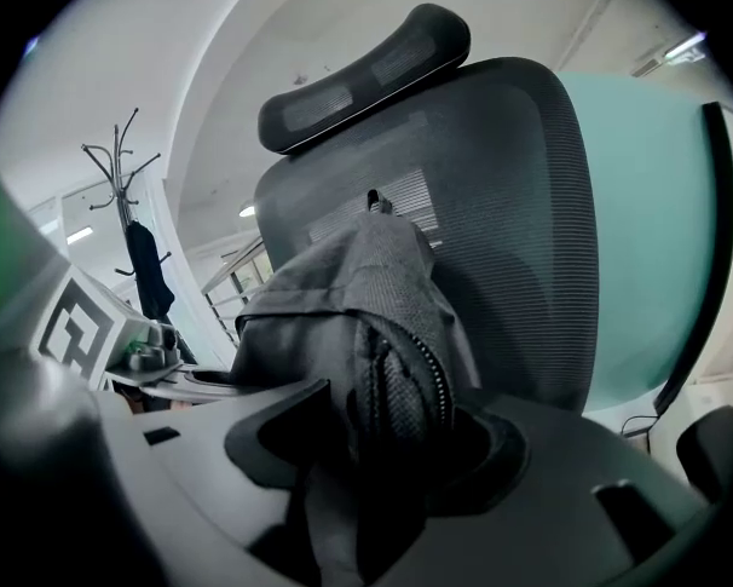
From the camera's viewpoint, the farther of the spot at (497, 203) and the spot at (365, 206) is the spot at (365, 206).
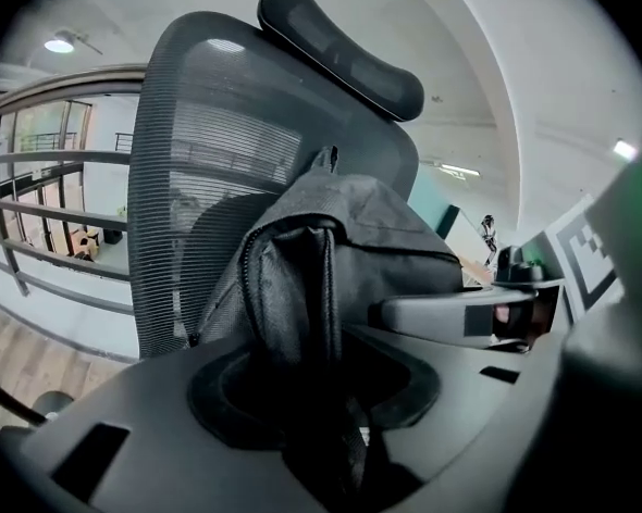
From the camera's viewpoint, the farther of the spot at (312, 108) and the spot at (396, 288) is the spot at (312, 108).
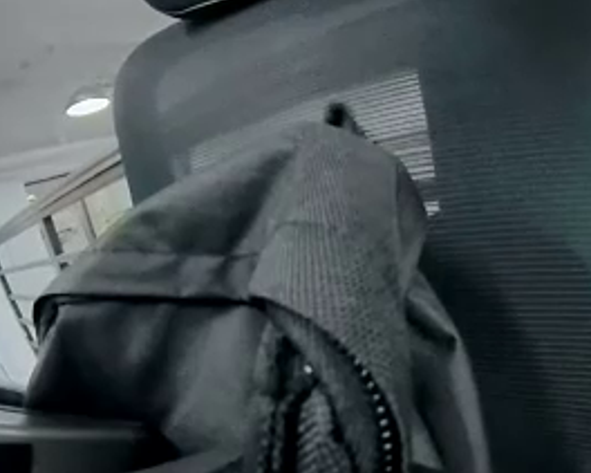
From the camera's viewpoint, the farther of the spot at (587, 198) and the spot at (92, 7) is the spot at (92, 7).
